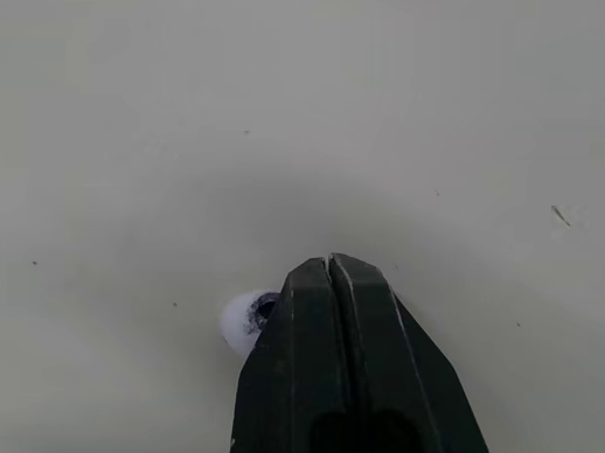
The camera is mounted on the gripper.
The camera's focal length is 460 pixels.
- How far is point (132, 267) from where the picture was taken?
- 0.101 m
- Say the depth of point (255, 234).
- 0.102 m
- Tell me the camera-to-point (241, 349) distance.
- 0.098 m
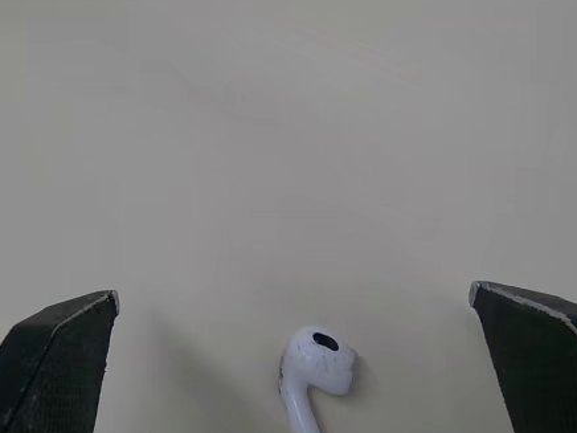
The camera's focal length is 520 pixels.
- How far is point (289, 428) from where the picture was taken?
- 0.107 m
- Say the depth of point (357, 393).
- 0.109 m
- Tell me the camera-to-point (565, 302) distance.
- 0.085 m
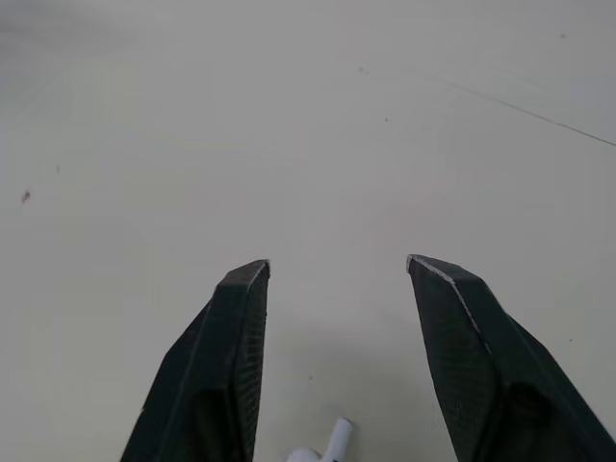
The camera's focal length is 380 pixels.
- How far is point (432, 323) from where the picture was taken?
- 0.083 m
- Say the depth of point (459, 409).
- 0.071 m
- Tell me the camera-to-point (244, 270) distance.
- 0.087 m
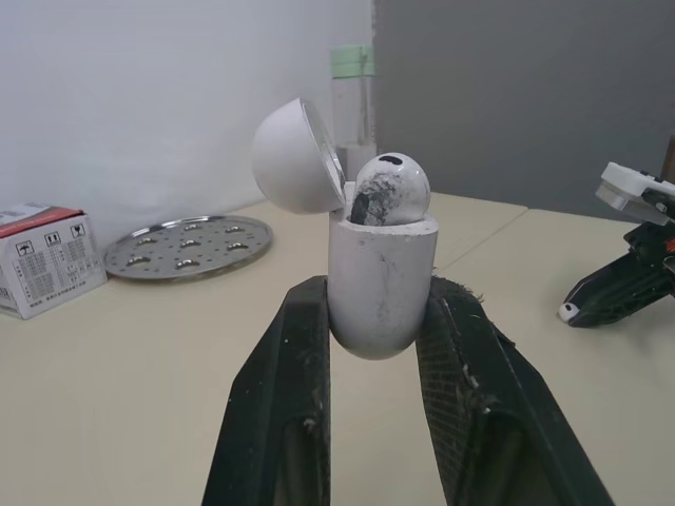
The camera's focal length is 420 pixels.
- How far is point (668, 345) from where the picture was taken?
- 0.294 m
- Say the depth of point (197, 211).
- 0.661 m
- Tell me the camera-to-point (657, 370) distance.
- 0.273 m
